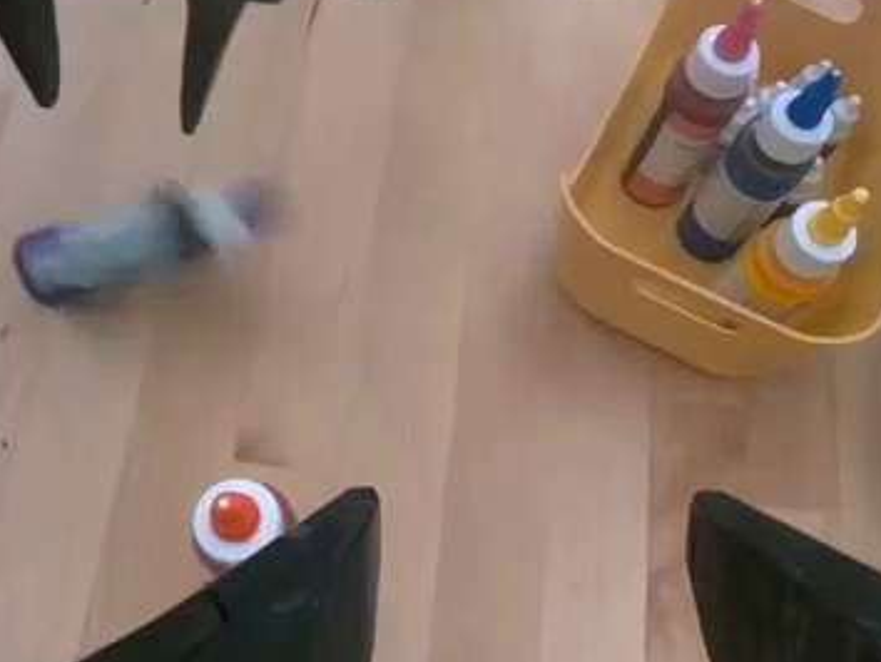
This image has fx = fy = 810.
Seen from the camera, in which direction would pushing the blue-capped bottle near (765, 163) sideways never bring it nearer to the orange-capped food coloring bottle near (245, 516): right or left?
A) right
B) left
A
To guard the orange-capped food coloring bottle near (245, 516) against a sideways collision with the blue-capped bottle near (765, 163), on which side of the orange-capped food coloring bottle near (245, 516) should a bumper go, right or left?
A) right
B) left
A
